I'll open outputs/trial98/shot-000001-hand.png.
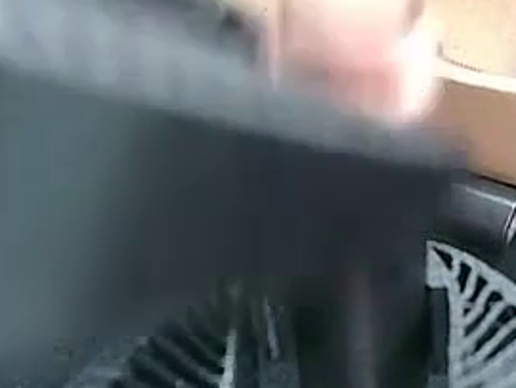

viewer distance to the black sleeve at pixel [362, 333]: 11.7 centimetres
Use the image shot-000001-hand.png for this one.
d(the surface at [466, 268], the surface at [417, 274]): 0.9 centimetres
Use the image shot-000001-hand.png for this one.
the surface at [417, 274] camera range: 11.6 centimetres
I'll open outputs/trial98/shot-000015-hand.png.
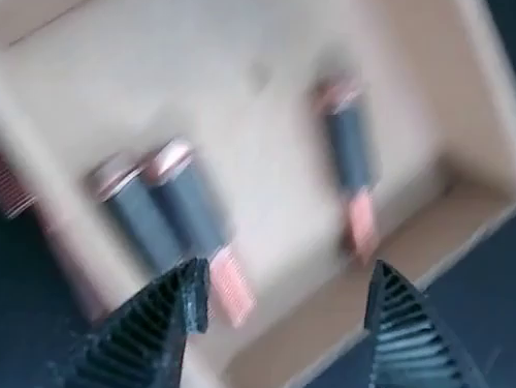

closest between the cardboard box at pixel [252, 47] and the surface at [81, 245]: the surface at [81, 245]
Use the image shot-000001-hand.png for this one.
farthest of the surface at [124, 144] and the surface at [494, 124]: the surface at [494, 124]
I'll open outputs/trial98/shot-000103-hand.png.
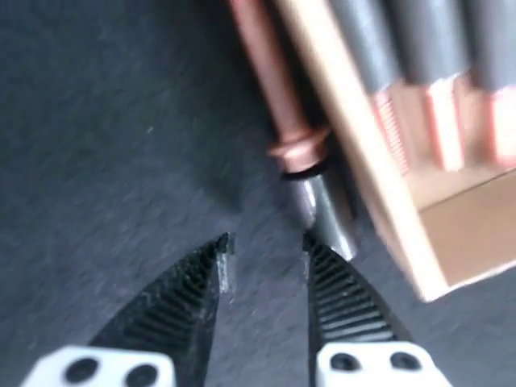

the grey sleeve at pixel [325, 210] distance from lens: 13.6 centimetres
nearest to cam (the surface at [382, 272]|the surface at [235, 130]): the surface at [235, 130]
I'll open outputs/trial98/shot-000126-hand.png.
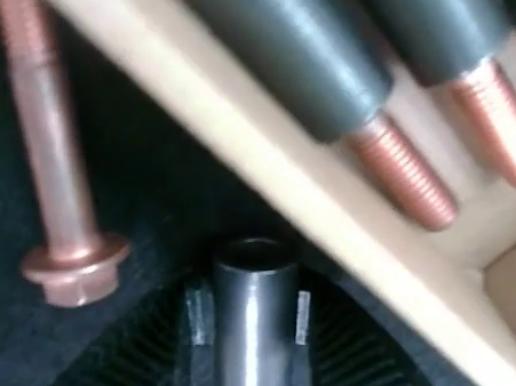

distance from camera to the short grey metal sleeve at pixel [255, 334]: 10.8 centimetres
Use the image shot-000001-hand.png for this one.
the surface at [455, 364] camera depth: 10.2 centimetres
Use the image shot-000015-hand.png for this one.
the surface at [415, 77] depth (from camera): 22.0 centimetres
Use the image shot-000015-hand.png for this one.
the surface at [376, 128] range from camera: 22.1 centimetres
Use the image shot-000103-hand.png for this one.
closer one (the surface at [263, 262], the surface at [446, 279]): the surface at [446, 279]
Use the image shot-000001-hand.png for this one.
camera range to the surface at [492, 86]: 22.7 centimetres
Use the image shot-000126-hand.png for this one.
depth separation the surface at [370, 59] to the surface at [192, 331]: 2.4 centimetres
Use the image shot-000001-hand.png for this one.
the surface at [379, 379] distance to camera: 12.3 centimetres
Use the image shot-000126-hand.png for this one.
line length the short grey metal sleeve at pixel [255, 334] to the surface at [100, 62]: 6.2 centimetres
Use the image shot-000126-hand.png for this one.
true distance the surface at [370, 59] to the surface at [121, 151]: 5.3 centimetres
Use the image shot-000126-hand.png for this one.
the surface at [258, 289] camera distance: 10.4 centimetres
